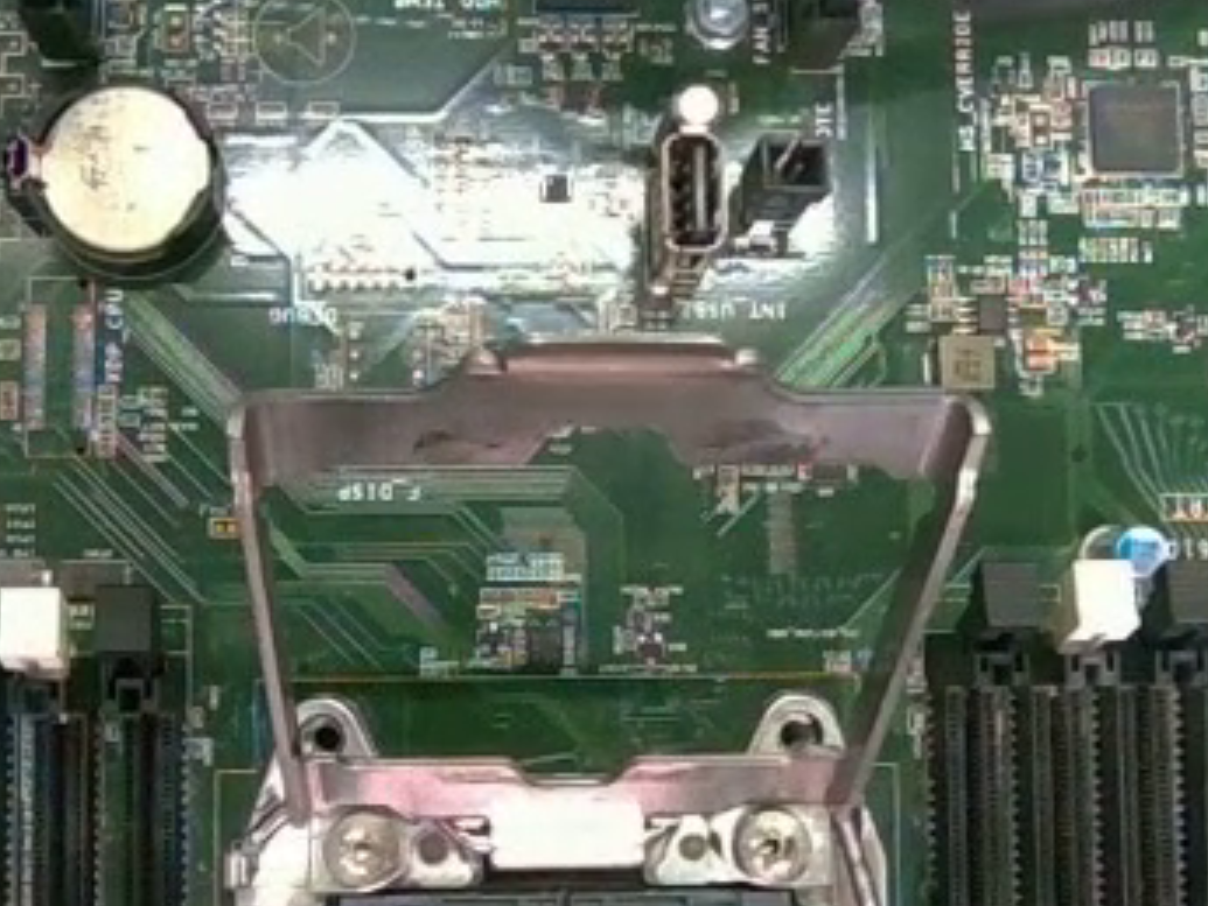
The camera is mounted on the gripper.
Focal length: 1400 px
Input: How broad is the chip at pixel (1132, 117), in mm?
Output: 12mm
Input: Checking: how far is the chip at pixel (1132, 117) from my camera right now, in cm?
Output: 17.0cm
